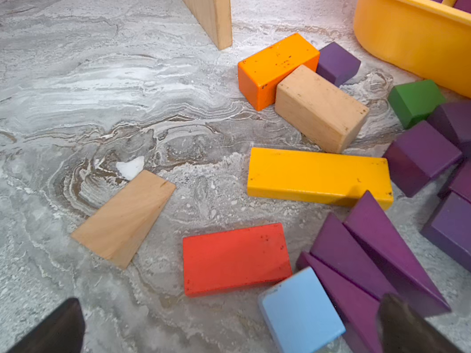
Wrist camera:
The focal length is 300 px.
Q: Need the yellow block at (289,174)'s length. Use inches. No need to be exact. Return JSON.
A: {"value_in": 4}
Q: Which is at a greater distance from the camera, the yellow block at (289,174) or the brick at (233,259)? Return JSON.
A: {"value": "yellow block"}
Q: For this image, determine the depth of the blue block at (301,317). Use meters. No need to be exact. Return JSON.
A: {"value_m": 0.14}
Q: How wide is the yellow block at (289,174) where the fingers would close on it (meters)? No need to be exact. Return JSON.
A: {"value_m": 0.03}
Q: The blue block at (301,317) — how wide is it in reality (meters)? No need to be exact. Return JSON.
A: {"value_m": 0.03}
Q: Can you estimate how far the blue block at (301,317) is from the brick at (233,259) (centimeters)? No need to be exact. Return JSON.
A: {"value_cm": 5}
